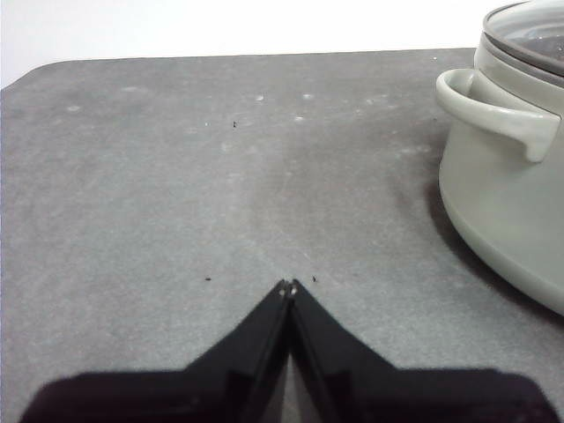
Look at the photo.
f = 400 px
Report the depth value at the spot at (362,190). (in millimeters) 355 mm
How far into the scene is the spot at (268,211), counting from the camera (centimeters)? 33.3 cm
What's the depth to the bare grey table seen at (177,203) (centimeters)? 34.4 cm
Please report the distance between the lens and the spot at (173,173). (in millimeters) 384 mm
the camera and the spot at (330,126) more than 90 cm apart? no
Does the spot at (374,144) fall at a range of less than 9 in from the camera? no
